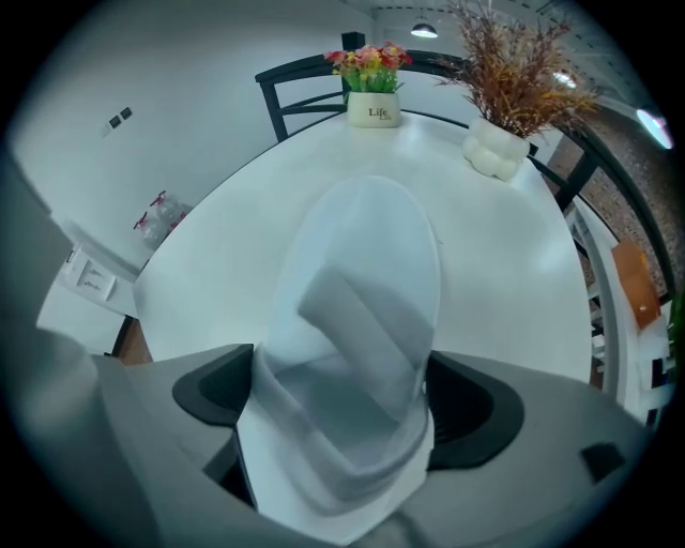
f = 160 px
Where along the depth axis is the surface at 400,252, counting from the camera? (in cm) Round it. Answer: 12 centimetres.
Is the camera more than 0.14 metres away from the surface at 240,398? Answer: No.
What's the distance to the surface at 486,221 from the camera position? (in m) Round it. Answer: 0.15 metres.
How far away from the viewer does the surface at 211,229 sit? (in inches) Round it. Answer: 7 inches.
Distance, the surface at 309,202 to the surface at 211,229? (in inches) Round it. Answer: 6 inches.
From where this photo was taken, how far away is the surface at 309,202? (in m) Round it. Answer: 0.18 metres.
